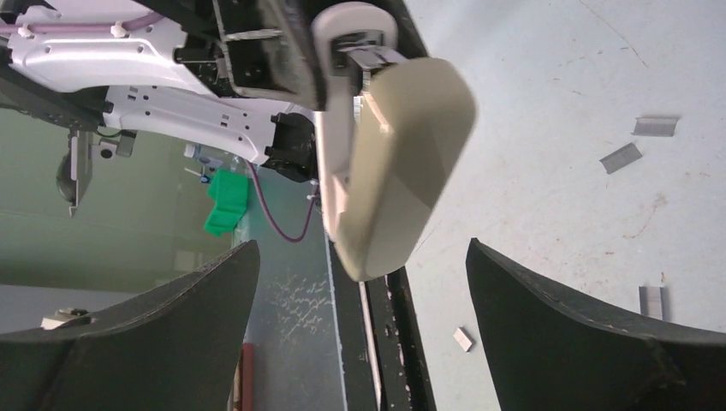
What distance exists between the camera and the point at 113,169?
58.07 inches

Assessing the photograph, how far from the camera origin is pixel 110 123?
43.1 centimetres

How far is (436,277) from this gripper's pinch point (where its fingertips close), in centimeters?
29.5

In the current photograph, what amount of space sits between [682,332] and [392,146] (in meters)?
0.065

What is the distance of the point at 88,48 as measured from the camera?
12.37 inches

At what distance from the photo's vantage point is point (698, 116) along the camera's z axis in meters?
0.264

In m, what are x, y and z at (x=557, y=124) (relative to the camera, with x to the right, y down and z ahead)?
(0.181, -0.077, 0.346)

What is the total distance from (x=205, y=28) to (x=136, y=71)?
0.111m

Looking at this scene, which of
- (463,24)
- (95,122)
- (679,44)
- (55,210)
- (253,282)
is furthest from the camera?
(55,210)

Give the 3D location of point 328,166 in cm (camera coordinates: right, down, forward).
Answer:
(-1.4, -1.5, 13.9)

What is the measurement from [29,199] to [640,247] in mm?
1900

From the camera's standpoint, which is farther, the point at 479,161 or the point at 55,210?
the point at 55,210

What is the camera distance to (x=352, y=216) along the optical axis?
12.1cm

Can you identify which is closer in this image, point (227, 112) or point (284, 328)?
point (227, 112)

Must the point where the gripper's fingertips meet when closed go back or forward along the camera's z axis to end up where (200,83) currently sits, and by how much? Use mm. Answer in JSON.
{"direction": "forward", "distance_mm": 165}

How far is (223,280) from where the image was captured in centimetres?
10.9

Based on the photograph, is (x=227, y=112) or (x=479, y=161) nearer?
(x=479, y=161)

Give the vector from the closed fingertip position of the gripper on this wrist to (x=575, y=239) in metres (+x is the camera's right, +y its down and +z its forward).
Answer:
(0.181, 0.012, 0.164)

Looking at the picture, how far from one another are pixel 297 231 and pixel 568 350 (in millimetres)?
666

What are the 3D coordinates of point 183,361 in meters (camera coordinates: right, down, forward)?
(-0.043, 0.036, 0.086)

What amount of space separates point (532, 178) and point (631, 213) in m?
0.091

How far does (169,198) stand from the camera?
1628mm

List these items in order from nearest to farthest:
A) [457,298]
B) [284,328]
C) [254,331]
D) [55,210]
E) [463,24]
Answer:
1. [457,298]
2. [463,24]
3. [284,328]
4. [254,331]
5. [55,210]

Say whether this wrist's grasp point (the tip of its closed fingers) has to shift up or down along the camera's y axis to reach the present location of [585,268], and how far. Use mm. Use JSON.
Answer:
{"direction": "down", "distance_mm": 35}

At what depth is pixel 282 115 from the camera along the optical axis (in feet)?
1.705

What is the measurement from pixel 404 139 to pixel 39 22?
0.413 metres

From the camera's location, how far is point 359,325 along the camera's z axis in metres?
0.510
